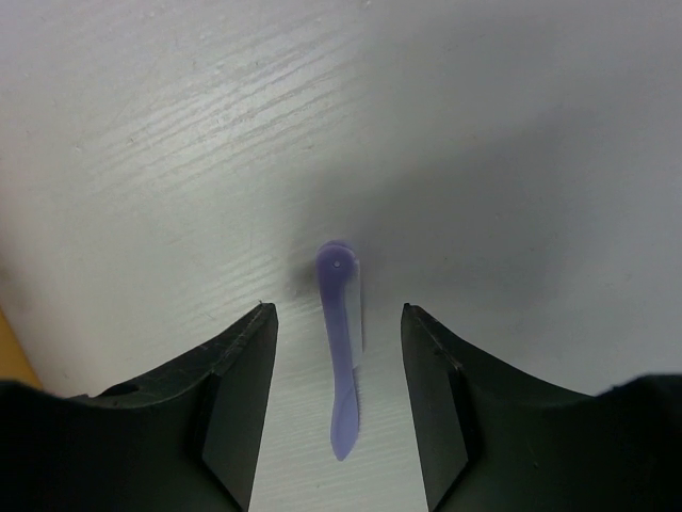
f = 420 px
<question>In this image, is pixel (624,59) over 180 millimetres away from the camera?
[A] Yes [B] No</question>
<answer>B</answer>
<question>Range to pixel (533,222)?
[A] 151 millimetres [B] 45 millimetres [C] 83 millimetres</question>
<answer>A</answer>
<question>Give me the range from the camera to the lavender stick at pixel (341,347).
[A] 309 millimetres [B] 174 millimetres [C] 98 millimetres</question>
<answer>B</answer>
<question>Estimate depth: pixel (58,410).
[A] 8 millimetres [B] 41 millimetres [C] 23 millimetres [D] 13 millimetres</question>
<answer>B</answer>
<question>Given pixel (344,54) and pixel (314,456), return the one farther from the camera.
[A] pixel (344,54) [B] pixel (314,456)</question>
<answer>B</answer>
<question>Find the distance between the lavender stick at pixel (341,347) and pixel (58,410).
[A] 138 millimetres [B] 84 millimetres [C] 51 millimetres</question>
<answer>A</answer>
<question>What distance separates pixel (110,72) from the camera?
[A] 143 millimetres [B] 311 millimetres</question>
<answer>A</answer>
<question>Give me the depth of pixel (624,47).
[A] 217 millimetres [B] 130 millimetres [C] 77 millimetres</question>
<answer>B</answer>
